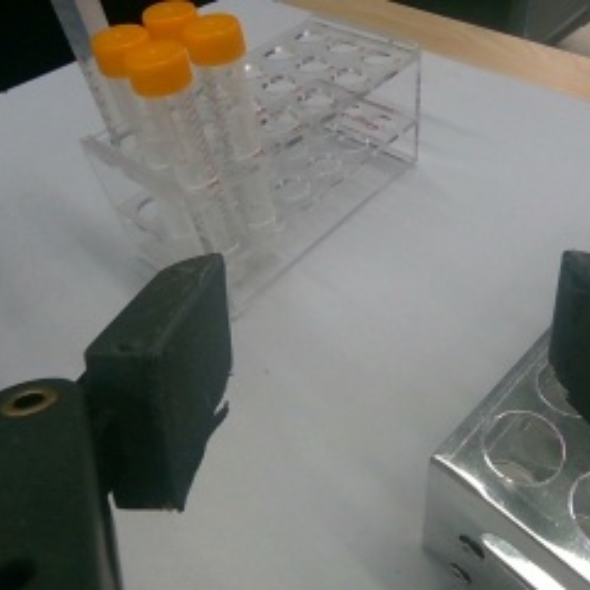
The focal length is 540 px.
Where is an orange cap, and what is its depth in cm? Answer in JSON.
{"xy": [215, 40], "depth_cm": 18.8}
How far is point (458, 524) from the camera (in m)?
0.144
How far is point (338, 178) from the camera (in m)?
0.276
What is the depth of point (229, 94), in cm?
20.6
